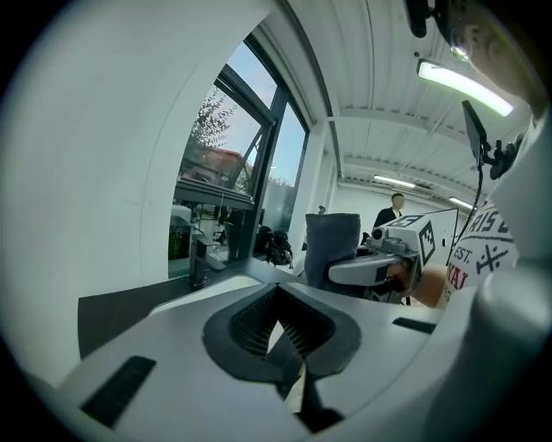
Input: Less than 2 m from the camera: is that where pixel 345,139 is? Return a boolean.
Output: False
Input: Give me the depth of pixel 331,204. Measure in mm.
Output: It's about 3728 mm away.
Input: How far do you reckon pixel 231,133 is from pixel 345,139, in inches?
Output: About 108.8 in apart.
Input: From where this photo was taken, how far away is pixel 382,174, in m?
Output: The depth is 3.017 m.
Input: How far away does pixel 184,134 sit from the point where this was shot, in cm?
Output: I'd say 34.8 cm.
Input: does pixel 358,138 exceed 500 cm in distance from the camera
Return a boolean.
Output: False
